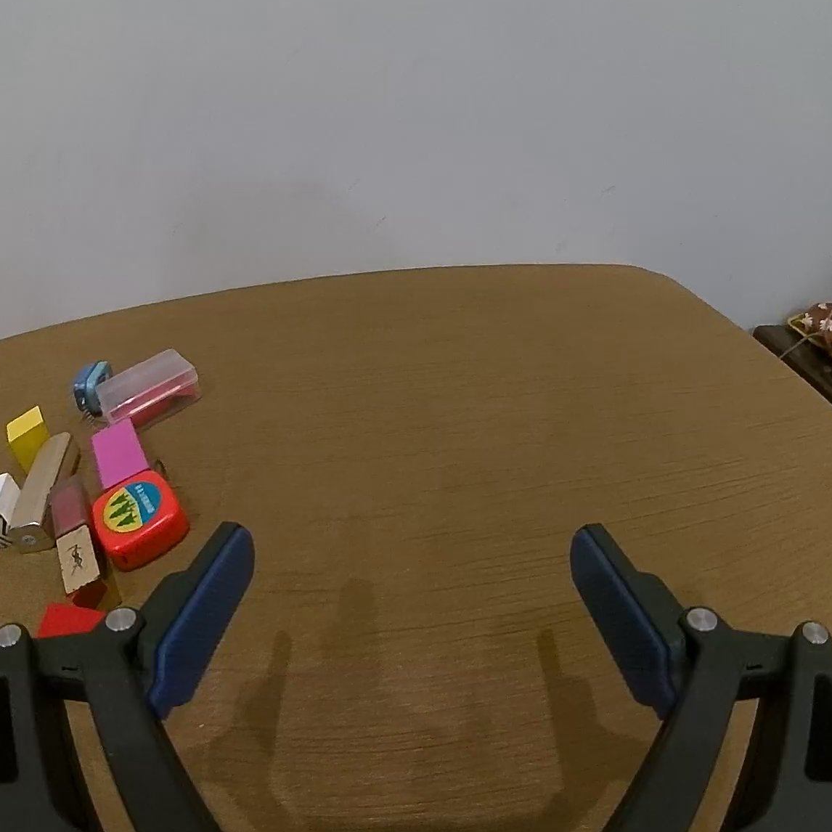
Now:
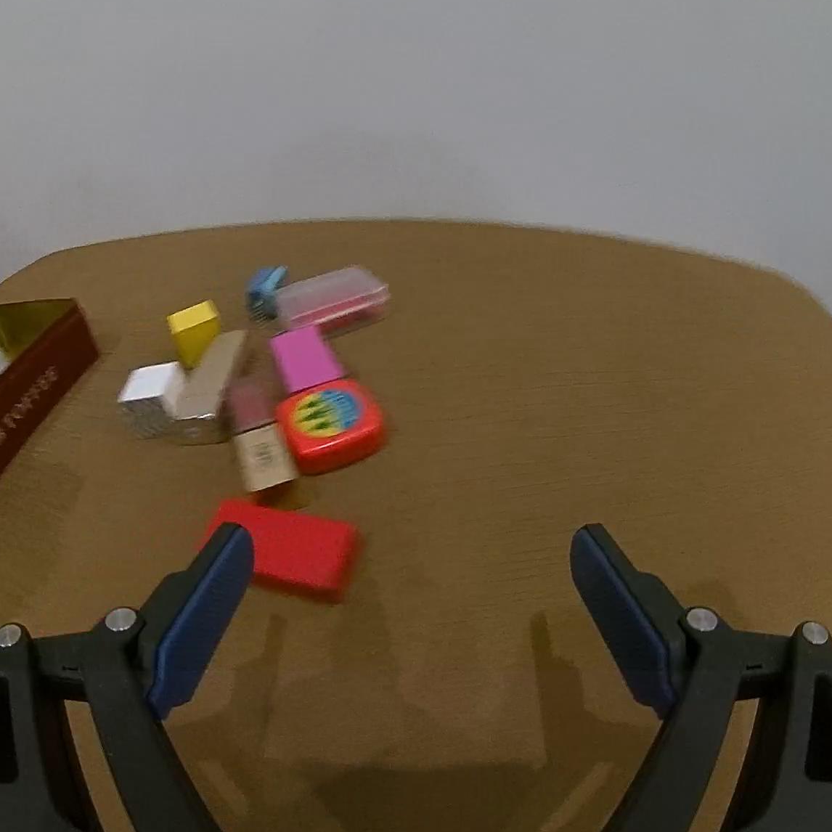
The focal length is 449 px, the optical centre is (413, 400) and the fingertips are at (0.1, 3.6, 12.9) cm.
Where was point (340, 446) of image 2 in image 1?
[141, 540]
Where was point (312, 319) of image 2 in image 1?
[126, 412]
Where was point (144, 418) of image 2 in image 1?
out of view
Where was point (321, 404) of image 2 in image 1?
[127, 498]
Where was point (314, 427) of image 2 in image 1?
[120, 524]
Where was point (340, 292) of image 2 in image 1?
[151, 379]
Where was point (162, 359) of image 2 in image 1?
out of view
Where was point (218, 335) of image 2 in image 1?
[47, 439]
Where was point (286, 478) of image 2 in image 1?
[91, 579]
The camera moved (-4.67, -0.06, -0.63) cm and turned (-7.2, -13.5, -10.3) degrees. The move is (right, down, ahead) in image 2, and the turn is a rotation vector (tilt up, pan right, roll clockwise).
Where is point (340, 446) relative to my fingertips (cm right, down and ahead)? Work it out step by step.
In image 1: (141, 540)
Lens distortion: too large to triangulate
Depth ≈ 18.5 cm
Right of the camera = (x - centre x) · depth / focal length = (340 - 413) · 18.5 / 449 = -3.0 cm
Down from the camera = (y - centre y) · depth / focal length = (446 - 400) · 18.5 / 449 = 1.9 cm
Offset = (right, down, depth) - fingertips = (-3.0, 1.9, 18.5) - (0.1, 3.6, 12.9) = (-3.1, -1.7, 5.6) cm
Would closing now pinch that exact spot? no
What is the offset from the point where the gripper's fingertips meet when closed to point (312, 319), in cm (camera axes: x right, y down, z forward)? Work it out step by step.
In image 1: (126, 412)
Lens distortion: too large to triangulate
Depth ≈ 25.8 cm
Right of the camera ≈ -6.0 cm
Down from the camera ≈ -4.8 cm
Offset = (right, down, depth) - fingertips = (-6.0, -4.8, 25.8) - (0.1, 3.6, 12.9) = (-6.1, -8.4, 12.9) cm
Would closing now pinch that exact spot? no
